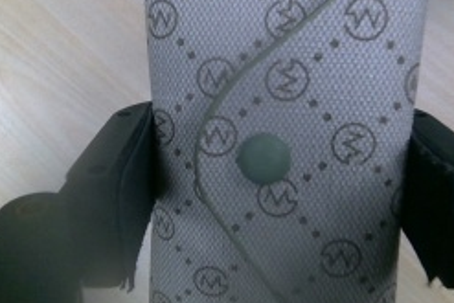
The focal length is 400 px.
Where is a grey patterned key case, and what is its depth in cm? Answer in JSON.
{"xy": [283, 41], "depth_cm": 7.1}
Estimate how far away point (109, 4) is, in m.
0.184
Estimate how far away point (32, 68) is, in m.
0.190
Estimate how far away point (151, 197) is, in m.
0.085
